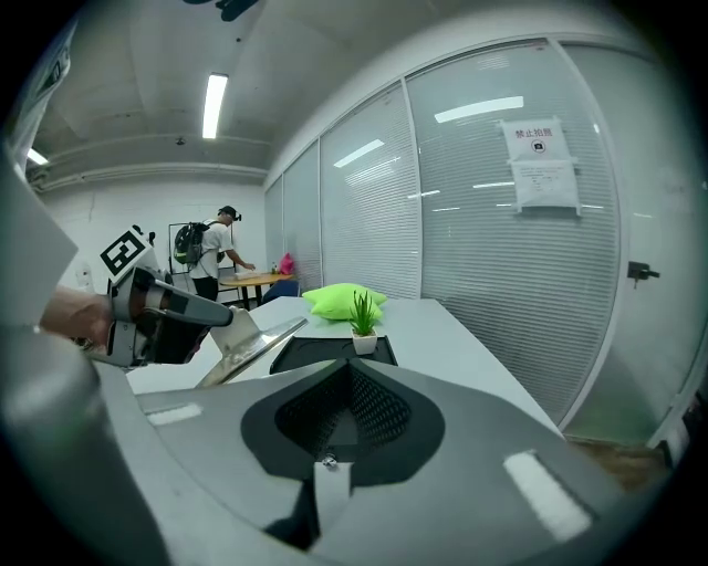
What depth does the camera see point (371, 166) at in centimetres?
110.0

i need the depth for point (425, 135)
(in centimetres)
77.6

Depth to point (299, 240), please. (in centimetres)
199.7

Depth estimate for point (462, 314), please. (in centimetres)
82.0

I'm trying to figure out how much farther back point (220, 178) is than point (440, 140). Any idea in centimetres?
166.0

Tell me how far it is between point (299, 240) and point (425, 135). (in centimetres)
169.5

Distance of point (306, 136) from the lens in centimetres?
162.4

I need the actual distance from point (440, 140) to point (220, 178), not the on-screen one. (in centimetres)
365.2

